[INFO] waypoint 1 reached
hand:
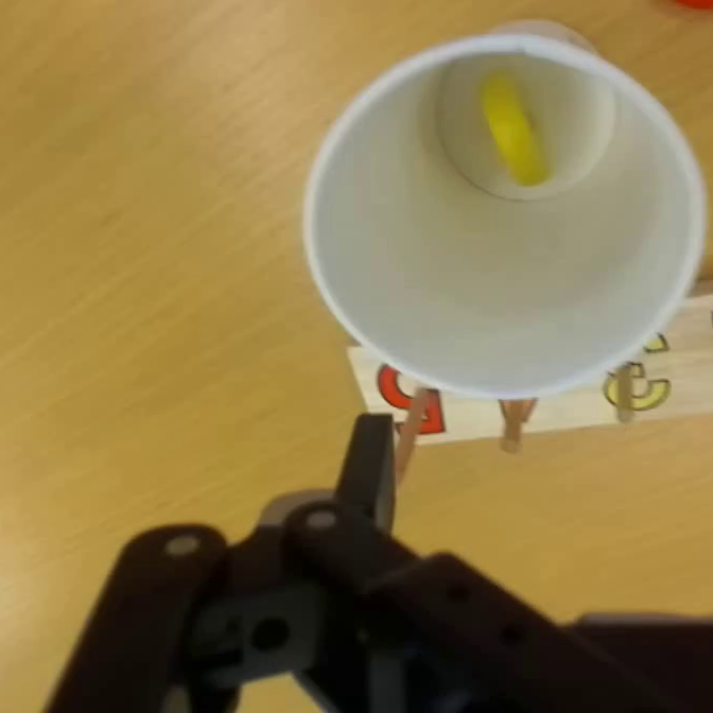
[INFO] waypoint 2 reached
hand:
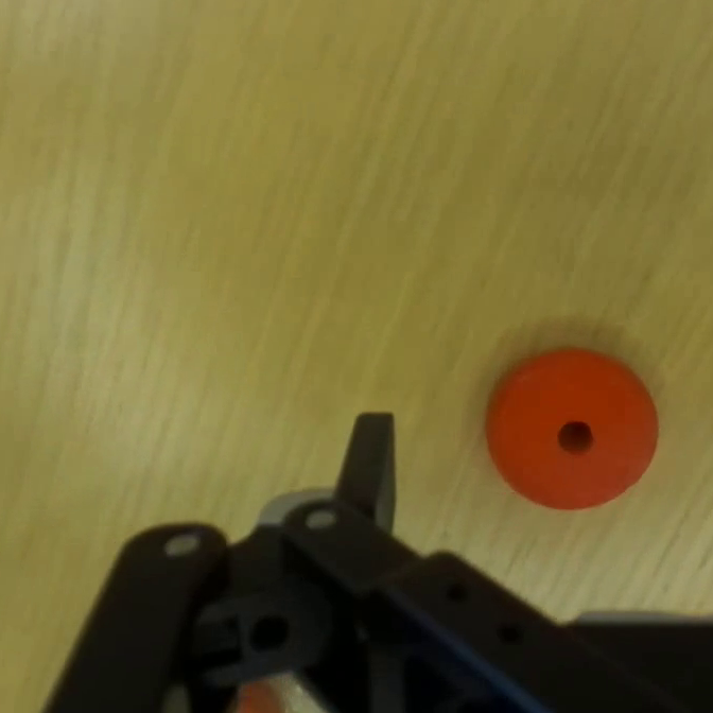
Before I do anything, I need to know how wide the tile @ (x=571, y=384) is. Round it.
Maybe 4 cm.
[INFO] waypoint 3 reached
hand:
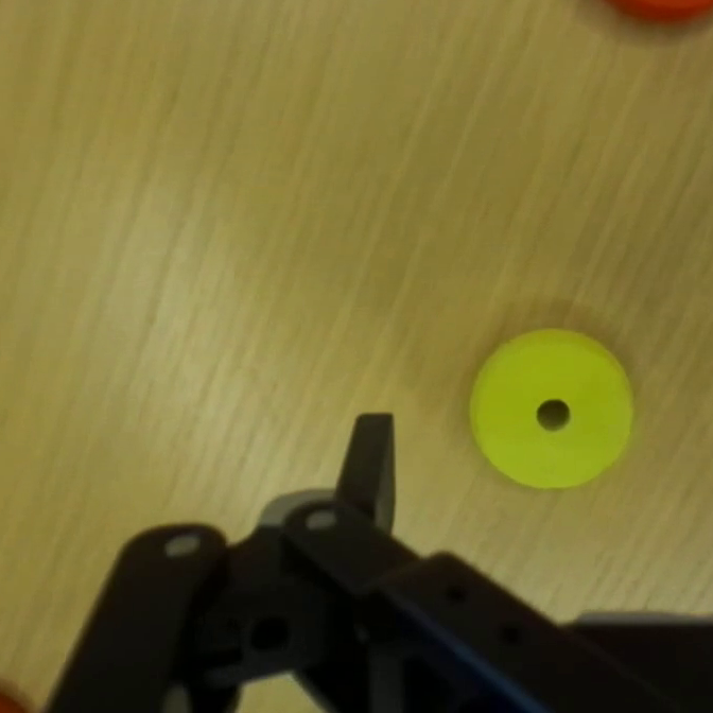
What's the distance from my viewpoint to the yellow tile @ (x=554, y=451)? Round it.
The camera is 17 cm from the yellow tile @ (x=554, y=451).
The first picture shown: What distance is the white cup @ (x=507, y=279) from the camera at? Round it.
About 23 cm.
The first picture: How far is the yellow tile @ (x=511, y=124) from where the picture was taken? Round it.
About 24 cm from the camera.
